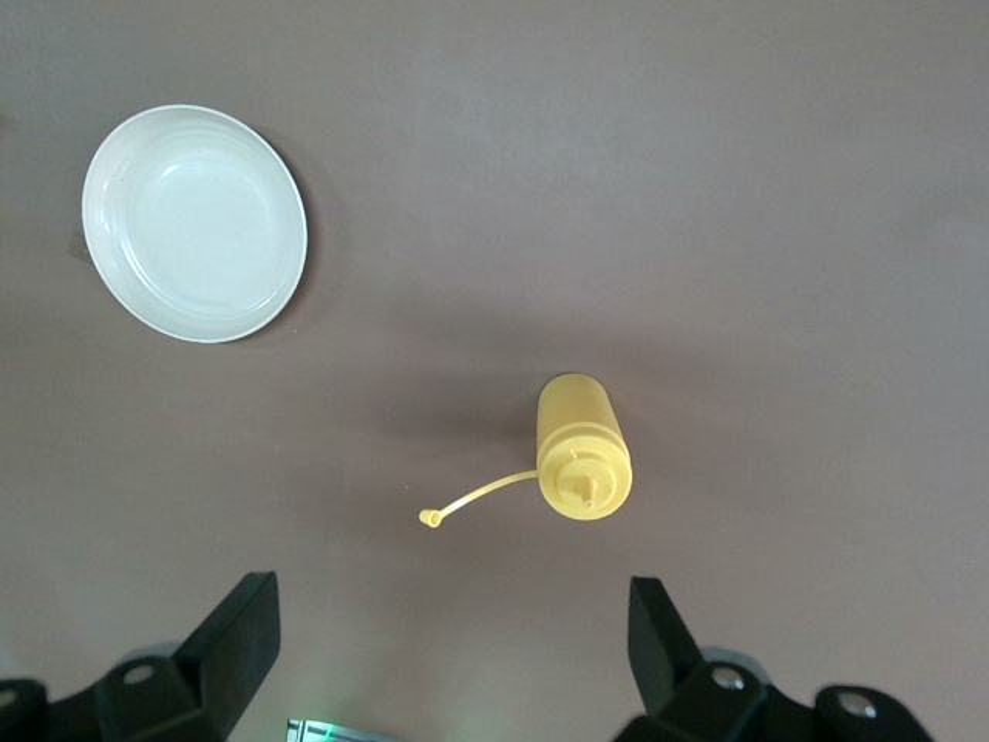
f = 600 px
[request] The yellow squeeze bottle doesn't move. Which direction in the frame, up or down, does the cream-white plate at pixel (193, 215) have to travel to reach it?
[reply] Down.
[request] Would the robot find the cream-white plate at pixel (193, 215) narrow enough for its fingers, which open to 20 inches?
[reply] Yep.
[request] Going by the photo, to move the cream-white plate at pixel (193, 215) to where the yellow squeeze bottle is, would you go right or left?
[reply] Right.
